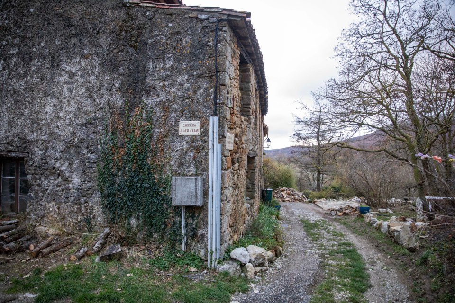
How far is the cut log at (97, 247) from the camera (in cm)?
484.0
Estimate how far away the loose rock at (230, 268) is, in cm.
459.4
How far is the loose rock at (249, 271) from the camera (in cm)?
466.4
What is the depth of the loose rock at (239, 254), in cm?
481.6
